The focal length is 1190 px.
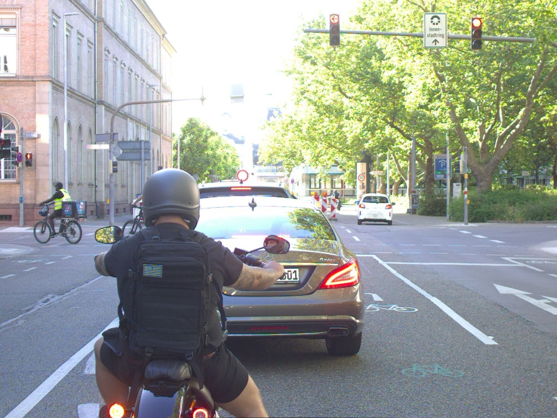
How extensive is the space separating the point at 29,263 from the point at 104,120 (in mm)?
35607

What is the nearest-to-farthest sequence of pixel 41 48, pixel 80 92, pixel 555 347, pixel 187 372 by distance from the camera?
pixel 187 372
pixel 555 347
pixel 41 48
pixel 80 92

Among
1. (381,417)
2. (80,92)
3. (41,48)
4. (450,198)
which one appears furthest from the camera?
(450,198)

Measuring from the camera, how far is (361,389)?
9.04m

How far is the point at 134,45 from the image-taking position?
68932mm

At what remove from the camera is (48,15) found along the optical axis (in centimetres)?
4823

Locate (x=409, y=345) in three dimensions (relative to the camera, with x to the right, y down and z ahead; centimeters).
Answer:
(128, 133, 1169)

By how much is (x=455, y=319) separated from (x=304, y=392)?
530 cm

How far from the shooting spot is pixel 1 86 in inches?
1904

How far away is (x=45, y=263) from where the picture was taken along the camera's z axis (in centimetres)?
2524

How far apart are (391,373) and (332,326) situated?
2.25 ft

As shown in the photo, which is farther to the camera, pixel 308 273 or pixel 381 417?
pixel 308 273

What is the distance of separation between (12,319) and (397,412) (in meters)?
7.36

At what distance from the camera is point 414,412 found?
8.19m

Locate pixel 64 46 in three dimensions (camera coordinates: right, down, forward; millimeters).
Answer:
(-9057, -6831, 50584)

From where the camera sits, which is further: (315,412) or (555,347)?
(555,347)

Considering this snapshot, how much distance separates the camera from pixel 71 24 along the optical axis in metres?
51.3

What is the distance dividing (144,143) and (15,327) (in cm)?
5145

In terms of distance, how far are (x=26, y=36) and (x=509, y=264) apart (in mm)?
29282

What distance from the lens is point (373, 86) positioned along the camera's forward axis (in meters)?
70.4

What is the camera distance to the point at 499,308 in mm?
15521

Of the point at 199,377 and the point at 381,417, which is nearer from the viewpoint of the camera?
the point at 199,377

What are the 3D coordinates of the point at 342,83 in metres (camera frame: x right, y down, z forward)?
(4.10, -7.98, 76.25)
